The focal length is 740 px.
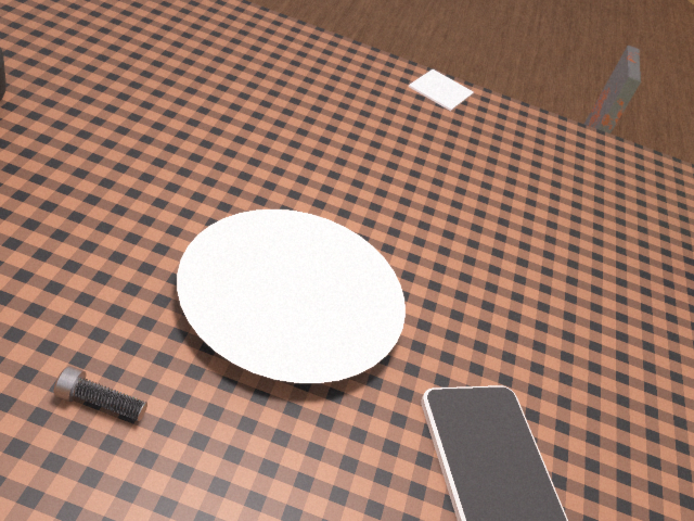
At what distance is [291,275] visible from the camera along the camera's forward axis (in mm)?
530

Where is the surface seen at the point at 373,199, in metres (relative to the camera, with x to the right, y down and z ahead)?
(0.022, -0.052, 0.620)

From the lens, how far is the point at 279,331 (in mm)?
491

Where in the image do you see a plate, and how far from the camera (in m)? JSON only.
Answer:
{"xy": [291, 295], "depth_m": 0.516}

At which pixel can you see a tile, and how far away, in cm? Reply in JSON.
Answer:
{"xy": [440, 89], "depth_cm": 77.2}

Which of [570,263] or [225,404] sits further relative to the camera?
[570,263]

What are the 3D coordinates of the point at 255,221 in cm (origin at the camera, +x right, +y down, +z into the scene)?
(-6.8, -2.8, 54.3)

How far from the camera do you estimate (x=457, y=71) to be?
2775 millimetres

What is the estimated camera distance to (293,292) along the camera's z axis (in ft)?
1.700

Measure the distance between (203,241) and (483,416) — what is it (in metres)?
0.223

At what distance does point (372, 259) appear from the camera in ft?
1.784

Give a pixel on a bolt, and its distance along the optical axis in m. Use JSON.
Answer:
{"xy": [97, 394], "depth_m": 0.415}

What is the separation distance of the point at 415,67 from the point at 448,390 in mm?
428

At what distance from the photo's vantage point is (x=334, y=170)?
0.634m

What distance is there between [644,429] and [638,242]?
21.2 centimetres

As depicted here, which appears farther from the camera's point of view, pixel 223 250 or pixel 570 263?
pixel 570 263

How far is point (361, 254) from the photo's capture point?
547mm

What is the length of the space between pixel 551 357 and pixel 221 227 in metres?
0.258

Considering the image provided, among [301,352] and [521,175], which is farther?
[521,175]

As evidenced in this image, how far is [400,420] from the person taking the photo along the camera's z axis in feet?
1.538
